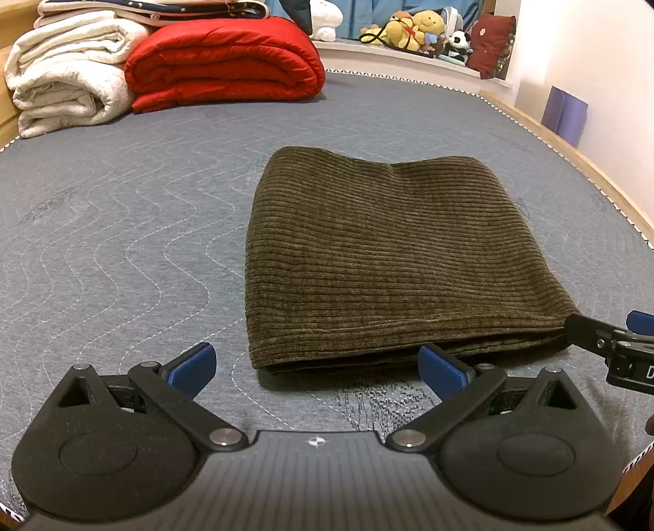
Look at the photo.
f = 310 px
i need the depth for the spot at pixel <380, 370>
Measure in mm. 231 mm.
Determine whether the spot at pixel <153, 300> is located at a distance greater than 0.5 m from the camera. No.
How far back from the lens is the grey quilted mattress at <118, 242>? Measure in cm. 32.1 cm.
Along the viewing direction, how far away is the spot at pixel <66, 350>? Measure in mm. 209 mm.
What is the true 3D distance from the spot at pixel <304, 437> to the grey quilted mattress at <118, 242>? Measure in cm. 36.8 cm.
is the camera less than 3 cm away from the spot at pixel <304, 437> No.
